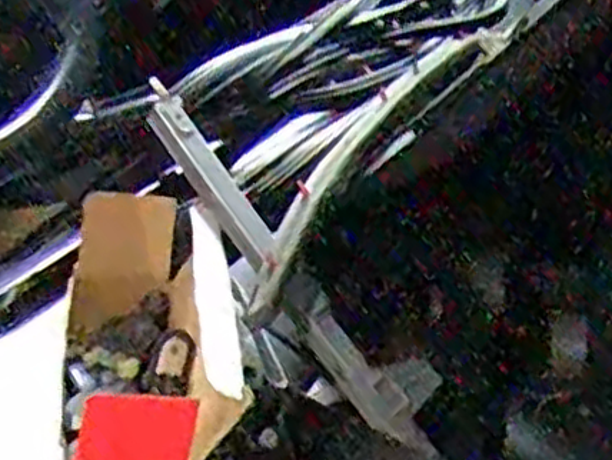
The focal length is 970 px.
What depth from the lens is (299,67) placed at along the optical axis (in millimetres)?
968

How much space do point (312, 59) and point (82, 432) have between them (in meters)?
0.53

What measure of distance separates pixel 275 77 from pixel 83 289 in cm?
34.1

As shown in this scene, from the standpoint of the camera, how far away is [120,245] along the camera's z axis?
0.69 m

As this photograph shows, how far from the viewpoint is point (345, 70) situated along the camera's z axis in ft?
3.35

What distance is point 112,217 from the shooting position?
2.164 feet

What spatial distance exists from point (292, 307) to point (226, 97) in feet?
1.15

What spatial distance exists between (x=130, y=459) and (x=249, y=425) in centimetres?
8.5

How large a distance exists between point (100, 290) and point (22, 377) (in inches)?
6.37

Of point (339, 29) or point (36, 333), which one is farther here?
point (339, 29)

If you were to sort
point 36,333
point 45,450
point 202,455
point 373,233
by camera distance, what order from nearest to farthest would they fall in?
point 202,455 < point 373,233 < point 36,333 < point 45,450

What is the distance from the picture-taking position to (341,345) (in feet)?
2.10

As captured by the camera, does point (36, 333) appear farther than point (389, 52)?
No

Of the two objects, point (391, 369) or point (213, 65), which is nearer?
point (391, 369)

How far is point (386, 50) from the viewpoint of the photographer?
1076 millimetres

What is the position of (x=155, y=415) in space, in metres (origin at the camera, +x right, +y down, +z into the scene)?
(-0.087, 0.106, 0.557)

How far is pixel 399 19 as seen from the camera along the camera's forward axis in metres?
1.10

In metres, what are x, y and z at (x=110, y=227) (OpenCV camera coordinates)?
(-0.134, -0.001, 0.667)

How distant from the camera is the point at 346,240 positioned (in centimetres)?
62.9

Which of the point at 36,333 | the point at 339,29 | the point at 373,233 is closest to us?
the point at 373,233

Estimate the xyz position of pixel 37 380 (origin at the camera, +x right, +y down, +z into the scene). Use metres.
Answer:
(-0.231, 0.130, 0.835)

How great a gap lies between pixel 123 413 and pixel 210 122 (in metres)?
0.41

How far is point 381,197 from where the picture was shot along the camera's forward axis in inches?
24.94
